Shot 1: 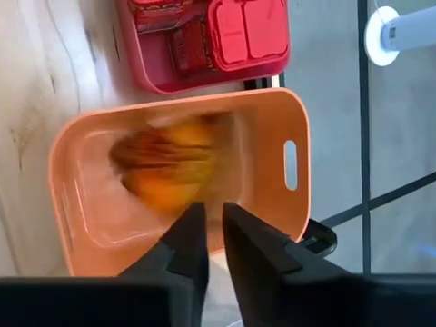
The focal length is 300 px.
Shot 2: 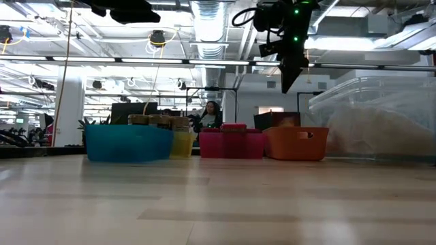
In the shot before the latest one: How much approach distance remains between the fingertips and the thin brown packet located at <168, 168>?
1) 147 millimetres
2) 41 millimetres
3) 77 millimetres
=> 1
